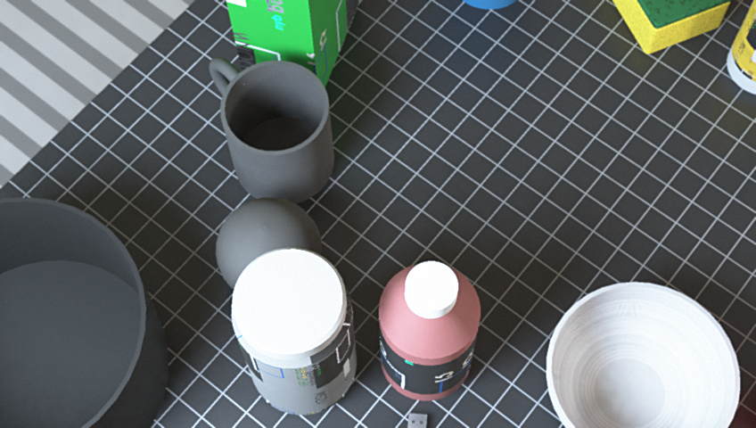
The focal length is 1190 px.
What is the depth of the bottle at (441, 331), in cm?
71.2
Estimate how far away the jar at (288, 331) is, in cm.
69.2
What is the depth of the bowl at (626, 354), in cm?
74.7
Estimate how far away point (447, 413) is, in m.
0.78
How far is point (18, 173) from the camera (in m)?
0.86
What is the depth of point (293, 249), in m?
0.69
